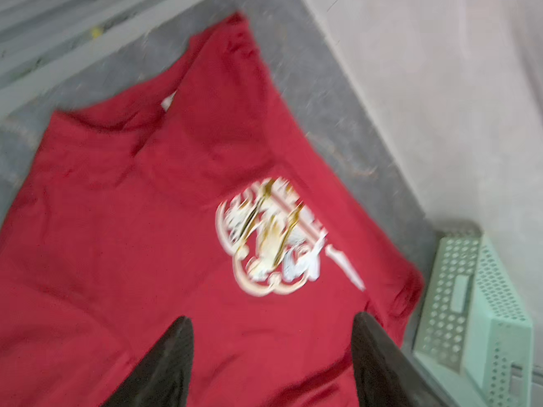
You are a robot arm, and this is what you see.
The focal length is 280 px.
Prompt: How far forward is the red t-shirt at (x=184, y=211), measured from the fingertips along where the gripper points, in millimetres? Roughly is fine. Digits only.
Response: 178

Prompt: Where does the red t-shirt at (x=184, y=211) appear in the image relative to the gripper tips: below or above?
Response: above

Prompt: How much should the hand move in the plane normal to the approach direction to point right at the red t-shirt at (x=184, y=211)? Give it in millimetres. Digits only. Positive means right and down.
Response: -88, 69

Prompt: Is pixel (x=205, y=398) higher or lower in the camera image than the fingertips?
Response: lower

